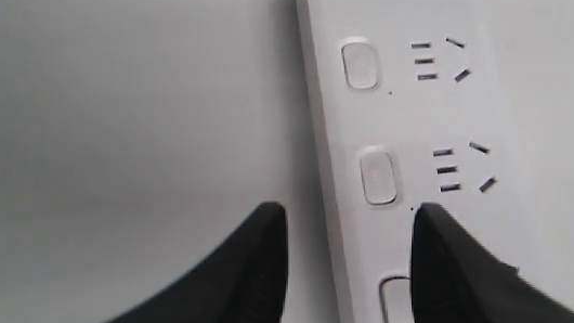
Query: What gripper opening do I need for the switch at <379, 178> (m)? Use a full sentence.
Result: The width across the switch at <379, 178> works out to 0.01 metres.
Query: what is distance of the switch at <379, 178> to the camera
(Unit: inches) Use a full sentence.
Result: The distance between the lens and the switch at <379, 178> is 7 inches.
